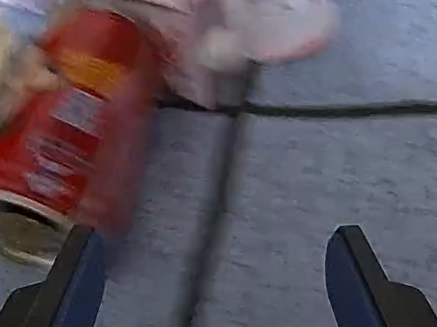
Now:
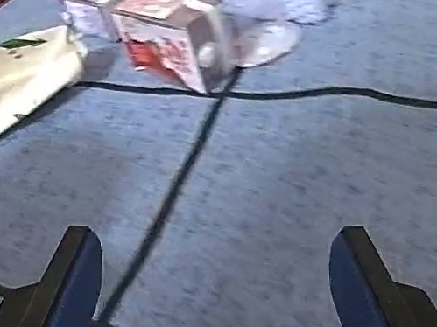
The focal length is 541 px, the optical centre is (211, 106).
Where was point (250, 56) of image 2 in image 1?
[267, 45]
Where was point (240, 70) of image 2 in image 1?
[257, 68]
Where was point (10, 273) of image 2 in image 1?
out of view
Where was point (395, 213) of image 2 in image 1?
out of view
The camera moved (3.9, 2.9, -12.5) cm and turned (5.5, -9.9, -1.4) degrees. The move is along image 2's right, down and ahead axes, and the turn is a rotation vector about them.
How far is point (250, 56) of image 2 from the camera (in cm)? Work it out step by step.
Match in image 1: (267, 45)
Lens distortion: small
With the camera's turn undone = (267, 45) rotated by (-5.5, 9.9, 1.4) degrees = (364, 99)
Parallax in x = 364 - 250 = 114 px
Pixels from centre = 364 - 211 = 153 px
Depth = (focal length * move right - pixels from centre * move ahead) / parallax = (541 * 3.9 - 153 * (-12.5)) / 114 = (2109.9 - (-1912.5)) / 114 = 4022.4 / 114 = 35.3 cm
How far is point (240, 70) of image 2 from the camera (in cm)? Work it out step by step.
Match in image 1: (257, 68)
Lens distortion: small
With the camera's turn undone = (257, 68) rotated by (-5.5, 9.9, 1.4) degrees = (354, 122)
Parallax in x = 354 - 240 = 114 px
Pixels from centre = 354 - 211 = 143 px
Depth = (focal length * move right - pixels from centre * move ahead) / parallax = (541 * 3.9 - 143 * (-12.5)) / 114 = (2109.9 - (-1787.5)) / 114 = 3897.4 / 114 = 34.2 cm
